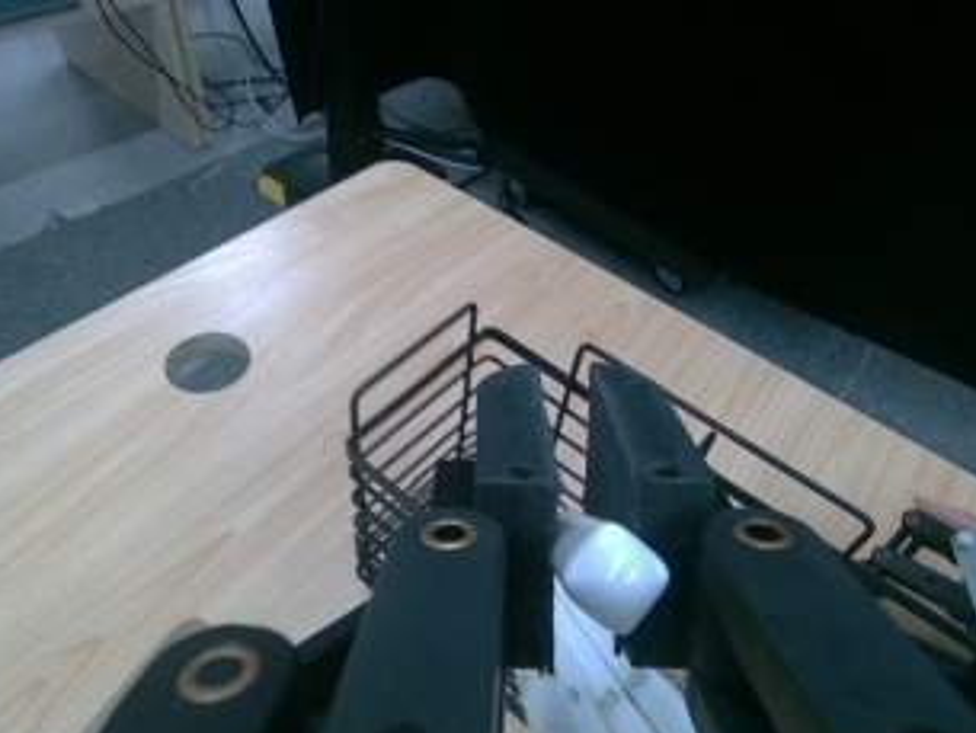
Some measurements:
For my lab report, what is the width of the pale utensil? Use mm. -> Around 13 mm across.
